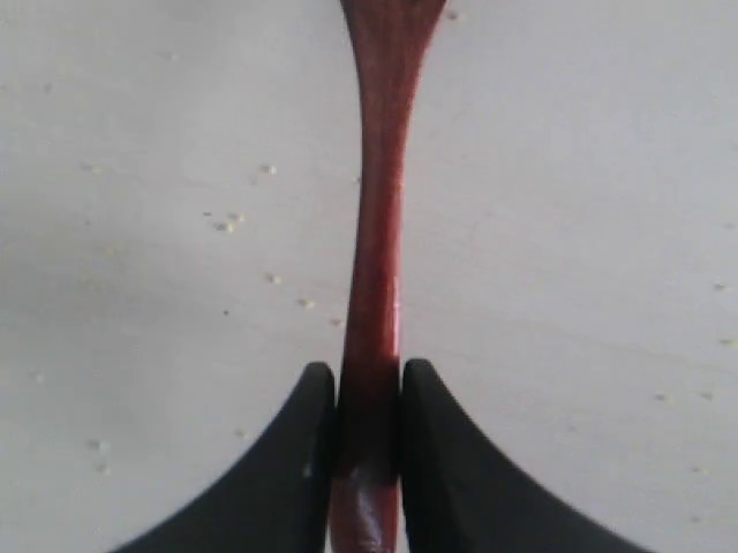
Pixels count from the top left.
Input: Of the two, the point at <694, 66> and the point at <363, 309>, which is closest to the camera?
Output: point at <363, 309>
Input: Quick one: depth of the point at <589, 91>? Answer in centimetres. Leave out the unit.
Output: 12.9
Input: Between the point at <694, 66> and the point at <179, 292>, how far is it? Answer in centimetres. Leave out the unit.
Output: 13.0
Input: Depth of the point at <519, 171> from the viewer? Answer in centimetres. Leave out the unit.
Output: 13.3
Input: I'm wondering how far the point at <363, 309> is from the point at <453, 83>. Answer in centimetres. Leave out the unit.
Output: 5.7
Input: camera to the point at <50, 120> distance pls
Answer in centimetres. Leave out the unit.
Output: 12.5
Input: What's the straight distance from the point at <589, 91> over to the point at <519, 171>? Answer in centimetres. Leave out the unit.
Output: 2.3
